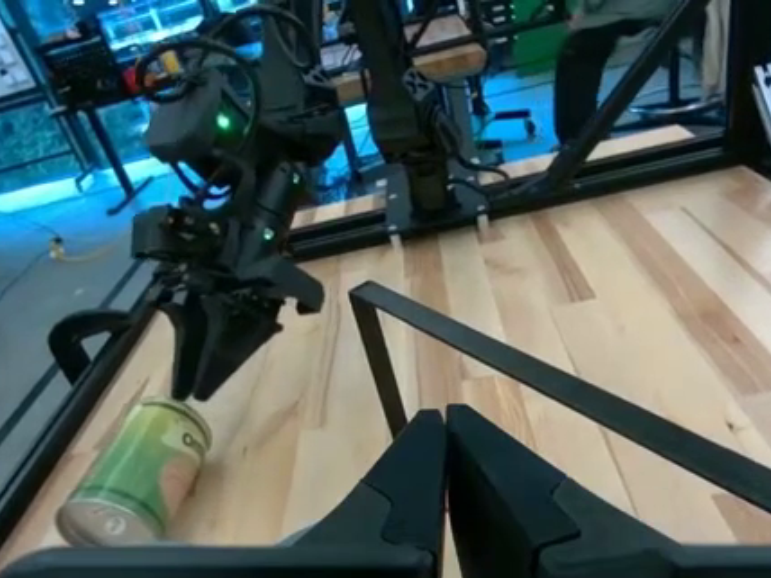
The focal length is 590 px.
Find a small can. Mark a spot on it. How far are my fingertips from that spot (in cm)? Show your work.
Where the fingertips would meet: at (440, 432), depth ≈ 11.0 cm
Small can: at (121, 505), depth ≈ 37.0 cm
Ahead = object depth - fingertip depth = 37.0 - 11.0 = 26.0 cm
Right of the fingertips ≈ -17.8 cm
Down from the fingertips ≈ 9.2 cm
Straight-line distance = sqrt(ahead^2 + right^2 + down^2) = sqrt(26.0^2 + (-17.8)^2 + 9.2^2) = 32.8 cm
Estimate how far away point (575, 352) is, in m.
0.469
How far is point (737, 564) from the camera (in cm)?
3.5
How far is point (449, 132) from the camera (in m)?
0.681
